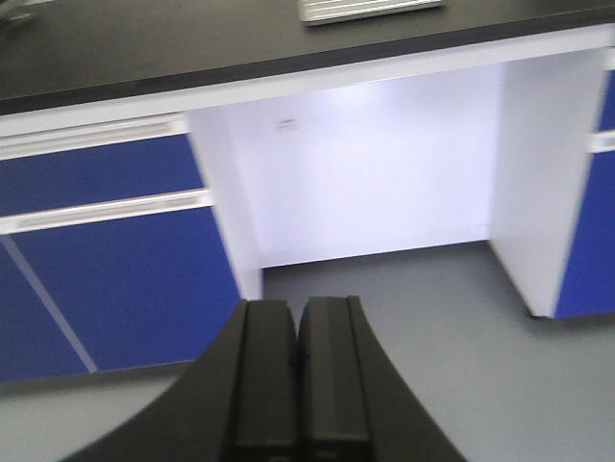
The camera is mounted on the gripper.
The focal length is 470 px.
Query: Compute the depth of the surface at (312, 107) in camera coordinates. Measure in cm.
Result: 110.0
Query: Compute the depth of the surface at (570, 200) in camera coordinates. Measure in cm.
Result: 88.8
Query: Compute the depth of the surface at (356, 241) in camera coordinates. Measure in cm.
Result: 134.0
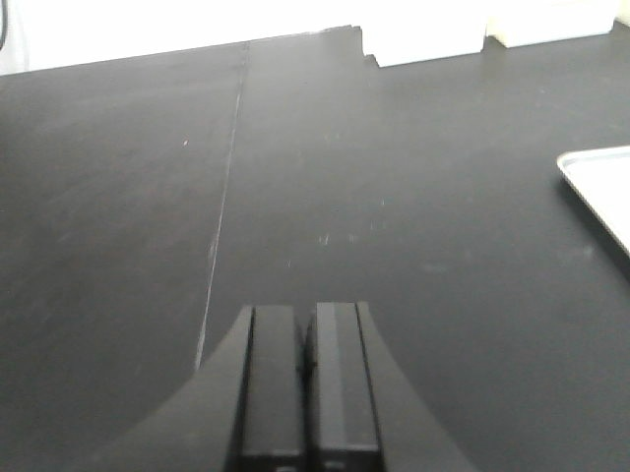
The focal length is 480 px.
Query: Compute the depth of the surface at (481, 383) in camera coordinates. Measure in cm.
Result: 24.9
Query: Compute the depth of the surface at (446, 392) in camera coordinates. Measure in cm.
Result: 24.8
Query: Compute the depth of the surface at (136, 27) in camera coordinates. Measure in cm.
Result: 77.0
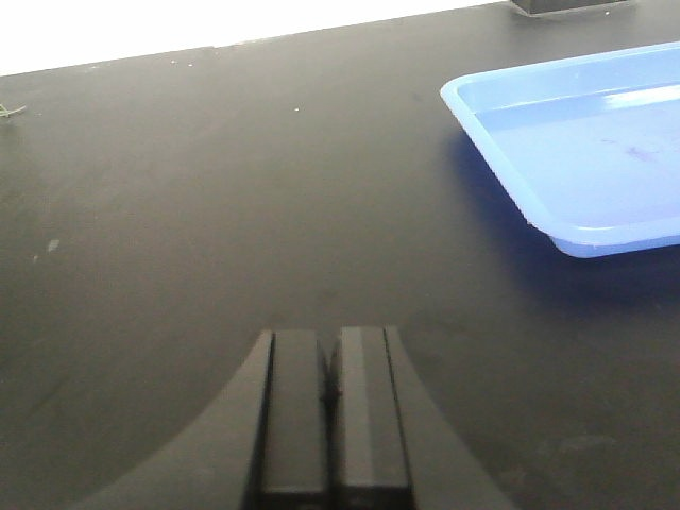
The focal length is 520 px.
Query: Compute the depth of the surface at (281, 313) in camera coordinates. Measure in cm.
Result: 30.5
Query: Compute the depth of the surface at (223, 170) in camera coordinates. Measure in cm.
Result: 46.0
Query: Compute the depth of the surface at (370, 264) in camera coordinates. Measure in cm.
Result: 33.0
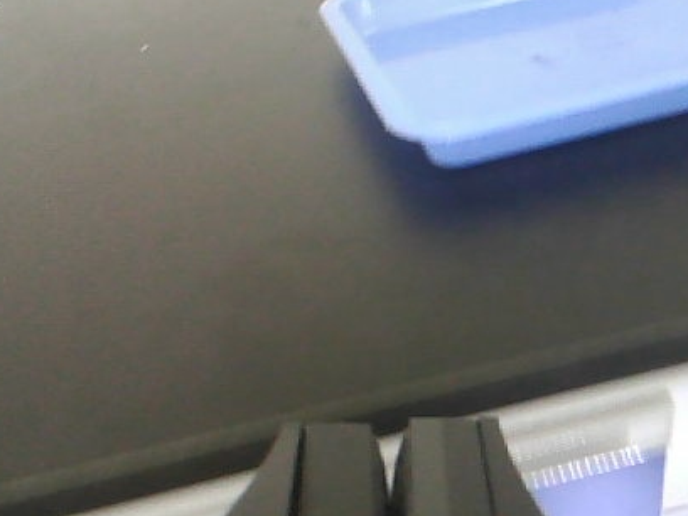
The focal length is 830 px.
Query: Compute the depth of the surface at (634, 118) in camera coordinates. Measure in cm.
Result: 42.4
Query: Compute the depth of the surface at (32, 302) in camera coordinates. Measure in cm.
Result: 39.7
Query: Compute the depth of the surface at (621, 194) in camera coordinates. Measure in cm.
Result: 38.9
